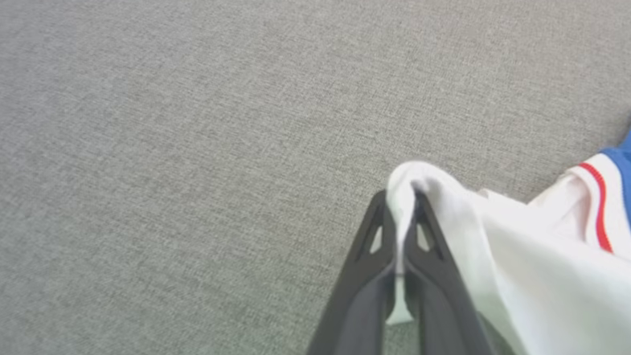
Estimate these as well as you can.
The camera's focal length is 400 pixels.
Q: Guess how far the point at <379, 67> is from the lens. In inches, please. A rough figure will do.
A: 8
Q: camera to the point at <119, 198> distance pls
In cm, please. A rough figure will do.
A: 16
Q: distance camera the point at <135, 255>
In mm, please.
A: 150
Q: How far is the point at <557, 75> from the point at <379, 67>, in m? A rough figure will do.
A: 0.10
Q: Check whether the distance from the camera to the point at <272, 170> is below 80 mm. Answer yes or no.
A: no
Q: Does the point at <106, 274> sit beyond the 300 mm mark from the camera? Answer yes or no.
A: no
